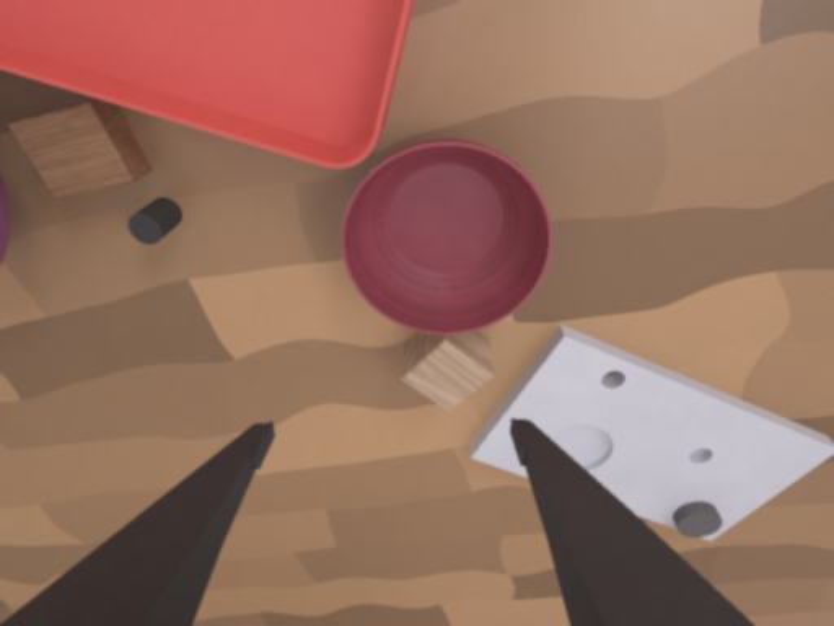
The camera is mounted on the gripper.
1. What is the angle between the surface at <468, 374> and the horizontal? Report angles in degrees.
1
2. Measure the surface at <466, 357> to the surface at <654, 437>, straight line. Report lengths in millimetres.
161
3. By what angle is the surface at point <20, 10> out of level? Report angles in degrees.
0
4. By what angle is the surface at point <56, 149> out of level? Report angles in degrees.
0
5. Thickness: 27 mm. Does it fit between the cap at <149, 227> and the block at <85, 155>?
no
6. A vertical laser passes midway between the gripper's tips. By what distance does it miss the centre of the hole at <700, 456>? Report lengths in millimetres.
248
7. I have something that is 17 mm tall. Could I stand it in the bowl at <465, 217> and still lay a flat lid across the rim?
yes
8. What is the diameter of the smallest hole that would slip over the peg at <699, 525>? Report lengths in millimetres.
32
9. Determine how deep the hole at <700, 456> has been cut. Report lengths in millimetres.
7
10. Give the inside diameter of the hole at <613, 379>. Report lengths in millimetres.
15
